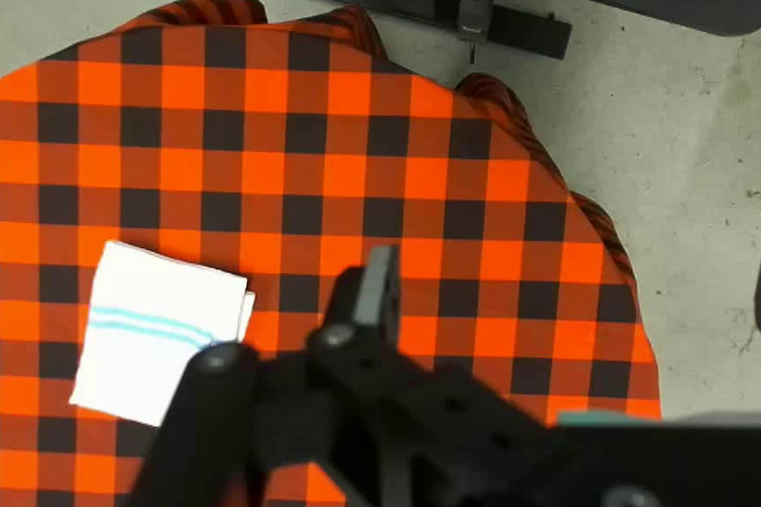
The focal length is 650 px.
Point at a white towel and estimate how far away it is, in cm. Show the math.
Pixel: (170, 304)
Endpoints: (137, 421), (181, 262)
Apparent size = √((181 − 137)² + (421 − 262)²) = 165 px
Real size ≈ 17.4 cm
Depth = focal length × real size ÷ apparent size = 650 × 17.4 ÷ 165 = 68.5 cm
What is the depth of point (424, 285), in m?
0.658
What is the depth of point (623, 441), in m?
0.091
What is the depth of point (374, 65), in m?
0.634
